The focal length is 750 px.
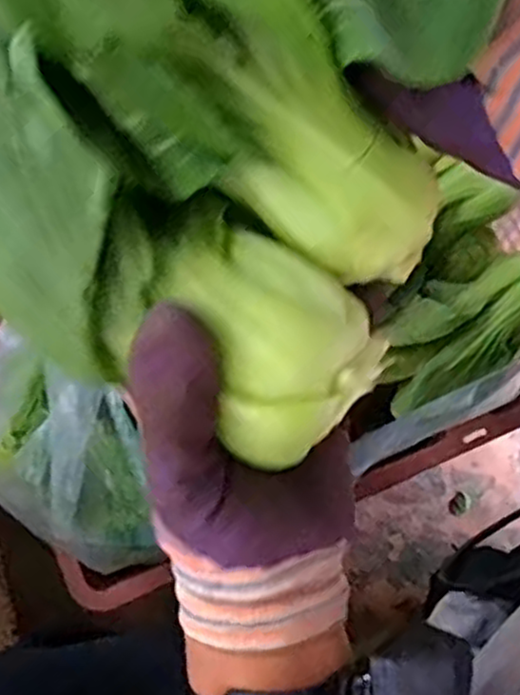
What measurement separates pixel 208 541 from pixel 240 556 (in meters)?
0.013

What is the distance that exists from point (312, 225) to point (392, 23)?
65 mm

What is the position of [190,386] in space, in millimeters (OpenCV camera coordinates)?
(-20, 12, 226)

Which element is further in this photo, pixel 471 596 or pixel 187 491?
pixel 471 596

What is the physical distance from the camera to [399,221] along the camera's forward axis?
242 mm

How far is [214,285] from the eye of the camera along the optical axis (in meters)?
0.238

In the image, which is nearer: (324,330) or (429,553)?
(324,330)

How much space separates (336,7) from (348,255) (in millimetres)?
77

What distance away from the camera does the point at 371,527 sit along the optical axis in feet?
2.464

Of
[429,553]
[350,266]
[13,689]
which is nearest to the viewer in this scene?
[350,266]

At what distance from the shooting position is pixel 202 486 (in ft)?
0.775

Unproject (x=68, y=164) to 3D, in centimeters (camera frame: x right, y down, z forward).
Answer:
(-5.6, -5.4, 22.9)

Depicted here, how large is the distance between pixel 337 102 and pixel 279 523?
138mm

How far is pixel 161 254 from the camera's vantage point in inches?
9.61

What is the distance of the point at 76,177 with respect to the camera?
22.9 centimetres

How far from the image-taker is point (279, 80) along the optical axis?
0.227m

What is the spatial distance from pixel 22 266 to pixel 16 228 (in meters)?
0.011

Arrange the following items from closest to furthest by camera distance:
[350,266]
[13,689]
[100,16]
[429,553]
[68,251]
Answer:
[100,16] → [68,251] → [350,266] → [13,689] → [429,553]

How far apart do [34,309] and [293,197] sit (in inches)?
3.42

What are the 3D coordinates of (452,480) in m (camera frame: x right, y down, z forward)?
(0.198, 0.137, 0.753)

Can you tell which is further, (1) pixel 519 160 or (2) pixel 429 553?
(2) pixel 429 553

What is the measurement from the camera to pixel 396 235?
0.801 ft

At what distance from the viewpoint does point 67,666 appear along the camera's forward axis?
37.6 centimetres
